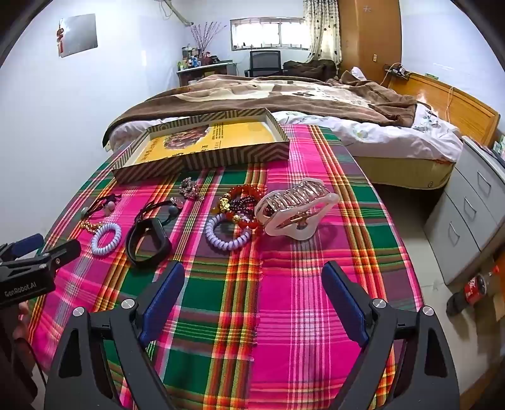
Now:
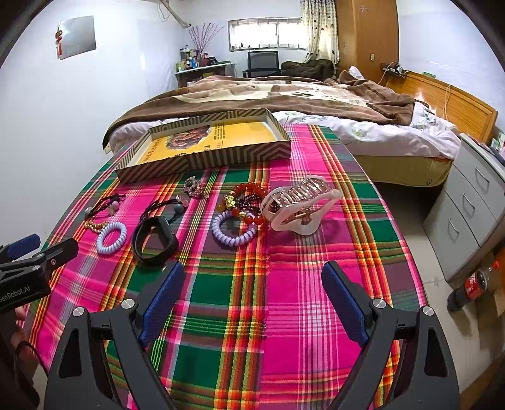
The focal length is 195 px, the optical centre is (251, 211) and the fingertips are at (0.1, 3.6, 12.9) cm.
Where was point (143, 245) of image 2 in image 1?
[136, 247]
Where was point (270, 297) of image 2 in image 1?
[262, 304]
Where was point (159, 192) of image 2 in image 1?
[155, 192]
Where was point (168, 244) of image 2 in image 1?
[160, 247]
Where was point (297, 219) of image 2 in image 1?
[293, 224]
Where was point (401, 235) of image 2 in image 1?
[400, 241]
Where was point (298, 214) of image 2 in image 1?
[294, 219]
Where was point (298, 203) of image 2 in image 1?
[293, 207]
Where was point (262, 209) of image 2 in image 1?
[256, 213]
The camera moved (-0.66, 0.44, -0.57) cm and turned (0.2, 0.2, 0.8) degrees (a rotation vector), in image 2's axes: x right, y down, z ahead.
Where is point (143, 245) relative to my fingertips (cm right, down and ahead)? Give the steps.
Match in image 1: (136, 247)
Lens distortion: too large to triangulate
Depth by eye ≈ 20.9 cm
Right of the camera ≈ -13.2 cm
Down from the camera ≈ 4.2 cm
Offset = (right, down, depth) - fingertips = (-13.2, 4.2, 20.9) - (0.1, 3.6, 12.9) = (-13.3, 0.6, 8.0) cm
Between the fingers? no
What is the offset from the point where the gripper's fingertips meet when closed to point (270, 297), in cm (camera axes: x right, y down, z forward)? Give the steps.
Match in image 1: (262, 304)
Lens distortion: small
With the camera's turn undone = (262, 304) rotated by (-0.2, -0.2, -0.8) degrees = (263, 305)
Disparity in y = 305 - 297 = 8 px, too small to triangulate
Depth by eye ≈ 15.9 cm
Right of the camera ≈ 1.7 cm
Down from the camera ≈ 7.6 cm
Offset = (right, down, depth) - fingertips = (1.7, 7.6, 15.9) - (0.1, 3.6, 12.9) = (1.6, 4.0, 3.0) cm
Between the fingers? no
